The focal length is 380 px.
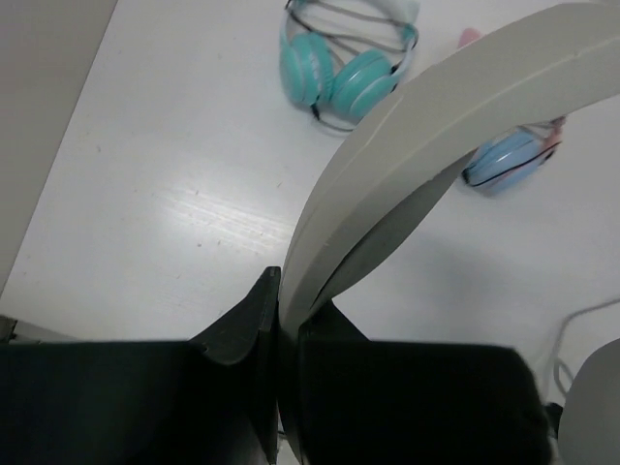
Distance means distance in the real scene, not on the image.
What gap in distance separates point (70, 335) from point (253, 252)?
25.6 centimetres

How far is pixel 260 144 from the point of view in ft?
1.693

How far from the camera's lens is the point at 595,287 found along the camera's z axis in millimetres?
539

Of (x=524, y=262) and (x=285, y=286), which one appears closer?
(x=285, y=286)

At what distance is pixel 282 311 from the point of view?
0.318 feet

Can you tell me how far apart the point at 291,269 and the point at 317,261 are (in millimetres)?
12

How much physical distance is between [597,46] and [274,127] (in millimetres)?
481

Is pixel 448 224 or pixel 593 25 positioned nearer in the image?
pixel 593 25

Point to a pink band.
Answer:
[510, 160]

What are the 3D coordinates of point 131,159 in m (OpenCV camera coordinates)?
(-0.237, -0.102, 0.501)

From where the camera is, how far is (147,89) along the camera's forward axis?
509 millimetres

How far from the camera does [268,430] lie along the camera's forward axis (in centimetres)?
8.1

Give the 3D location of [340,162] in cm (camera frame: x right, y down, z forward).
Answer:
(0.7, -1.8, 9.2)

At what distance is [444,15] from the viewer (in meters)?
0.549

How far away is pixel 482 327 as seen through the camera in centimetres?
52.2

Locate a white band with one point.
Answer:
[426,136]

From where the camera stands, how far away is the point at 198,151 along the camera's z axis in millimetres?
509

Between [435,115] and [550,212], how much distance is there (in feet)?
1.858
